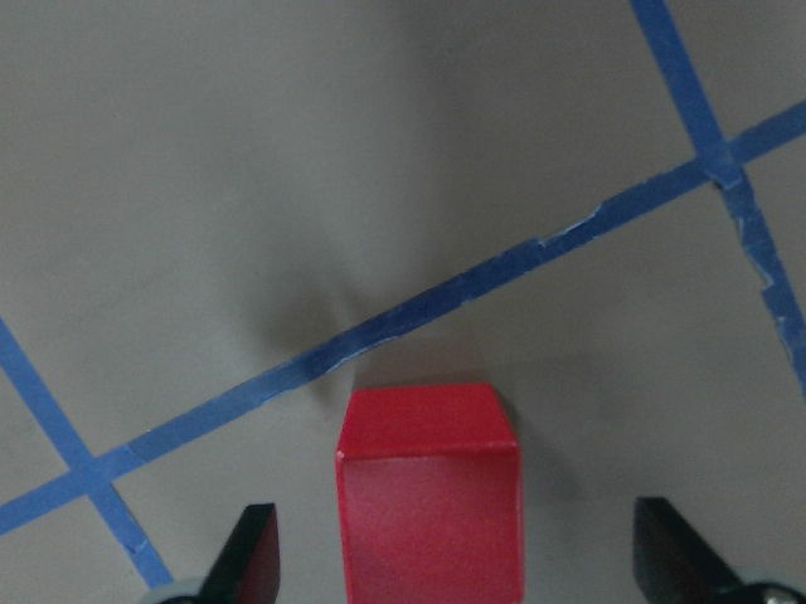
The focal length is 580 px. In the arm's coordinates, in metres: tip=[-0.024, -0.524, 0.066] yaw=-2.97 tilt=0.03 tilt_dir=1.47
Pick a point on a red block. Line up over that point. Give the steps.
Red block: at (430, 453)
Spot straight below the gripper: (451, 513)
Gap right in the picture ≈ -0.006 m
Gap up in the picture ≈ 0.019 m
Picture right, in the arm's axes = (cos(yaw), sin(yaw)) = (cos(-2.97), sin(-2.97)) = (-0.985, -0.171)
Picture up, in the arm's axes = (-sin(yaw), cos(yaw)) = (0.171, -0.985)
Move = gap right * picture right + gap up * picture up = -0.006 * (-0.985, -0.171) + 0.019 * (0.171, -0.985) = (0.009, -0.018) m
Target = tip + move = (-0.024, -0.524) + (0.009, -0.018) = (-0.015, -0.542) m
Distance to move = sqrt(0.009^2 + (-0.018)^2) = 0.02012 m
Lined up already (within 0.02 m)? 0.02012 >= 0.02, so no
